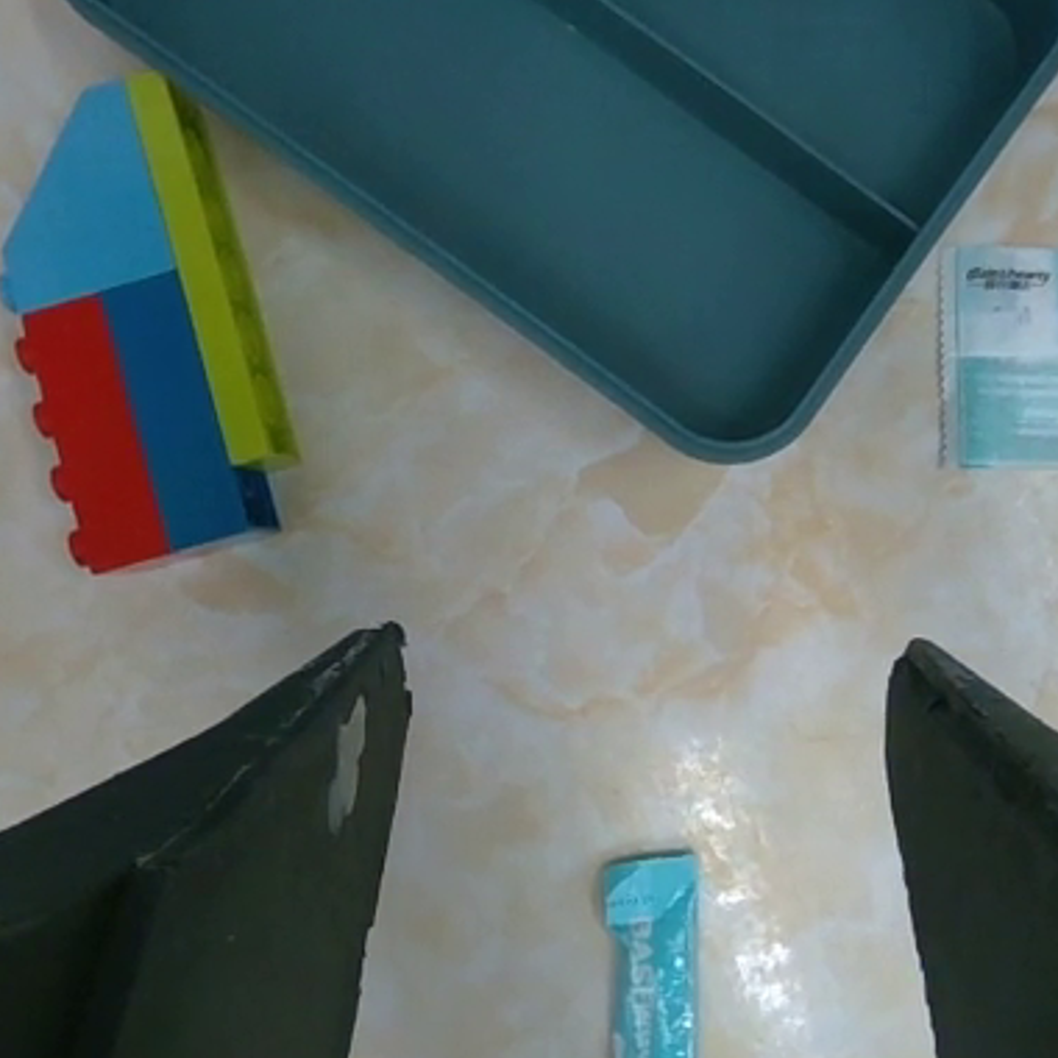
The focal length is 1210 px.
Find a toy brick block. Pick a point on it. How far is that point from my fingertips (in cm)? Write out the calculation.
Where the fingertips would meet: at (634, 672), depth ≈ 14.9 cm
Toy brick block: at (101, 485), depth ≈ 28.0 cm
Forward = object depth − fingertip depth = 28.0 − 14.9 = 13.1 cm
Right of the fingertips ≈ -12.4 cm
Down from the fingertips ≈ -2.6 cm
Straight-line distance = √(forward² + right² + down²) = √(13.1² + (-12.4)² + (-2.6)²) = 18.2 cm
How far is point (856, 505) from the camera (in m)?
0.32
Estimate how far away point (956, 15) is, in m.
0.32
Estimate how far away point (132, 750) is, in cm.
30.9
